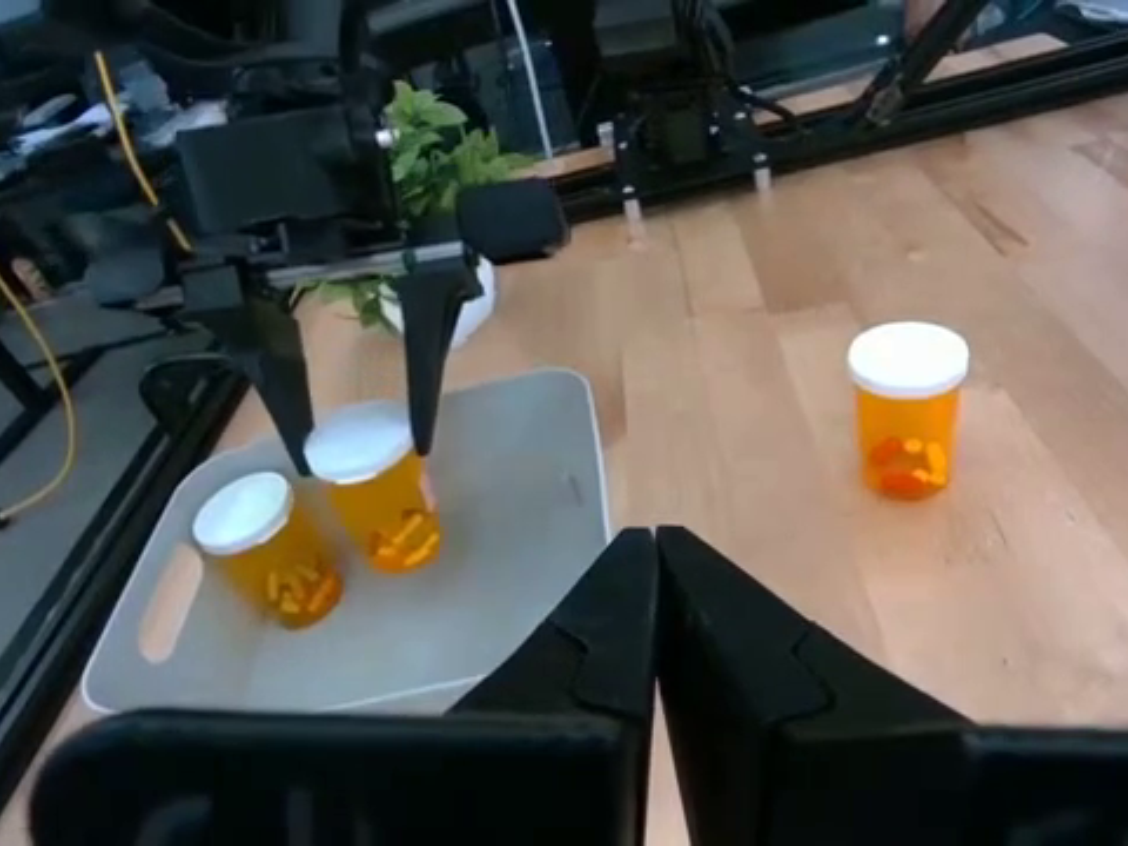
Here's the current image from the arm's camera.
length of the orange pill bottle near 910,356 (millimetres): 75
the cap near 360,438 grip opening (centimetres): 5
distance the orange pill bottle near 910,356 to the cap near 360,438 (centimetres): 23
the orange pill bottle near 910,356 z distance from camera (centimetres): 31
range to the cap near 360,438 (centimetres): 33
